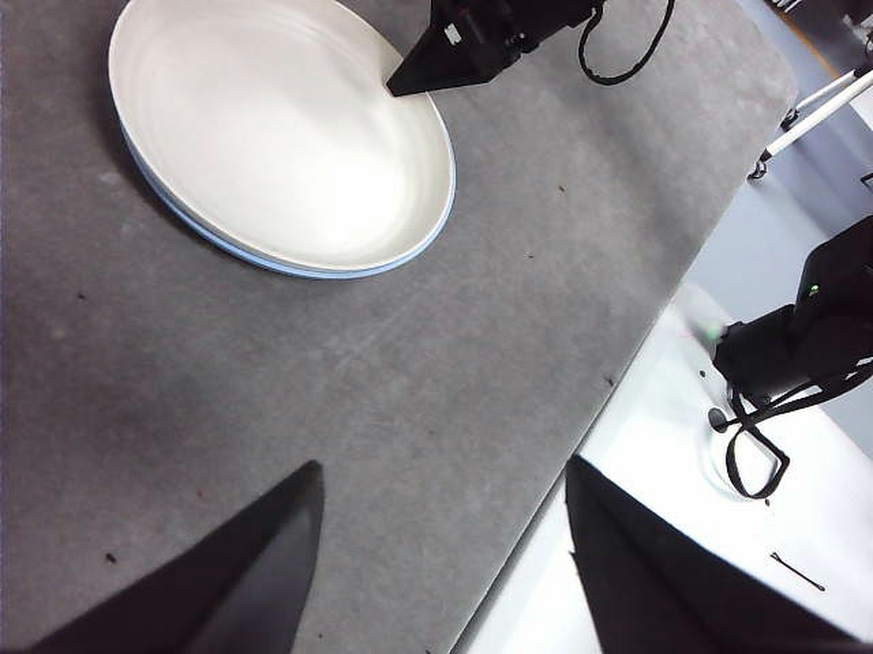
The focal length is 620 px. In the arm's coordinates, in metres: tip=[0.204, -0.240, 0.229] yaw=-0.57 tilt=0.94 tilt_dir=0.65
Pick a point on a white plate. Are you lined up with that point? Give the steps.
White plate: at (268, 130)
Spot straight below the gripper: (262, 590)
Offset right in the picture ≈ -0.035 m
Offset up in the picture ≈ 0.258 m
Picture right, in the arm's axes = (cos(yaw), sin(yaw)) = (cos(-0.57), sin(-0.57)) = (0.842, -0.540)
Picture up, in the arm's axes = (-sin(yaw), cos(yaw)) = (0.540, 0.842)
Move = offset right · picture right + offset up · picture up = -0.035 · (0.842, -0.540) + 0.258 · (0.540, 0.842) = (0.110, 0.236) m
New position = tip + move = (0.204, -0.240) + (0.110, 0.236) = (0.314, -0.004) m
Length of the move = √(0.110² + 0.236²) = 0.260 m
Lined up (within 0.02 m)? 0.260 ≥ 0.02, so no
